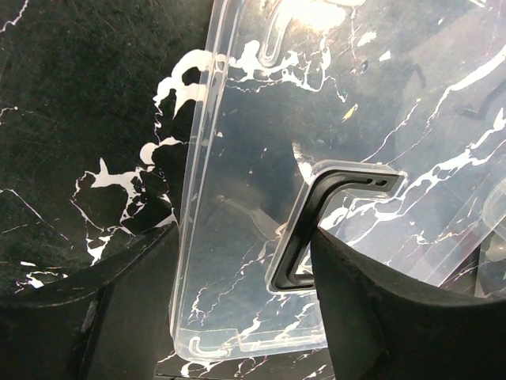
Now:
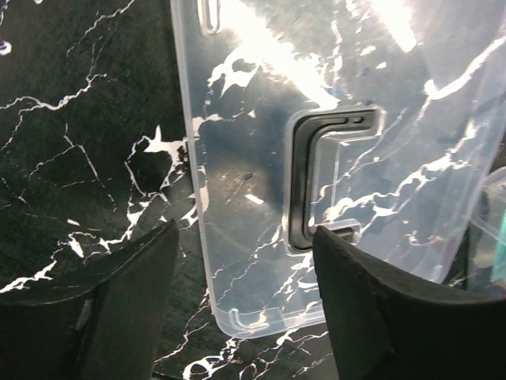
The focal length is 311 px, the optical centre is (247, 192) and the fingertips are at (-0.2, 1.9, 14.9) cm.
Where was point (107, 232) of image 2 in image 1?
[70, 268]
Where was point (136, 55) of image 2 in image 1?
[50, 79]
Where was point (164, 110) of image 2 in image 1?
[105, 140]
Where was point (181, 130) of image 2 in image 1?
[131, 159]
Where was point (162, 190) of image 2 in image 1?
[122, 223]
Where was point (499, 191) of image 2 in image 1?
out of view
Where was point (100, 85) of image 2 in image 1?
[14, 121]
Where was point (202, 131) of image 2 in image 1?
[157, 157]
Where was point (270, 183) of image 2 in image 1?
[251, 202]
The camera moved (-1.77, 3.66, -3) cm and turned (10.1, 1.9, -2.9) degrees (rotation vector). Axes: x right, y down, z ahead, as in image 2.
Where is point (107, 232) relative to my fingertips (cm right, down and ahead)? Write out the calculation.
In image 1: (70, 268)
Lens distortion: small
Corrected for the turn = (70, 268) rotated by (-10.1, -1.9, 2.9) degrees = (39, 321)
Disparity in y = 321 − 232 = 89 px
Pixels from centre = 321 − 192 = 129 px
Depth = (focal length × move down − pixels from centre × move ahead) / disparity = (311 × 3.66 − 129 × (-3)) / 89 = (1138.26 − (-387)) / 89 = 1525.26 / 89 = 17.1 cm
Right of the camera = (x − centre x) × depth / focal length = (107 − 247) × 17.1 / 311 = -7.7 cm
Down from the camera = (y − centre y) × depth / focal length = (232 − 192) × 17.1 / 311 = 2.2 cm
From the fingertips = (right, down, depth) − fingertips = (-7.7, 2.2, 17.1) − (-0.2, 1.9, 14.9) = (-7.5, 0.3, 2.2) cm
Between the fingers? no
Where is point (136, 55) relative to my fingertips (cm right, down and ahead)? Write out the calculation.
In image 1: (50, 79)
Lens distortion: small
Corrected for the turn = (50, 79) rotated by (-10.1, -1.9, 2.9) degrees = (50, 127)
Disparity in x = 50 − 136 = -86 px
Pixels from centre = 50 − 247 = -197 px
Depth = (focal length × move right − pixels from centre × move ahead) / disparity = (311 × (-1.77) − (-197) × (-3)) / (-86) = (-550.47 − 591) / (-86) = -1141.47 / (-86) = 13.3 cm
Right of the camera = (x − centre x) × depth / focal length = (136 − 247) × 13.3 / 311 = -4.7 cm
Down from the camera = (y − centre y) × depth / focal length = (55 − 192) × 13.3 / 311 = -5.9 cm
From the fingertips = (right, down, depth) − fingertips = (-4.7, -5.9, 13.3) − (-0.2, 1.9, 14.9) = (-4.5, -7.8, -1.6) cm
Between the fingers? no
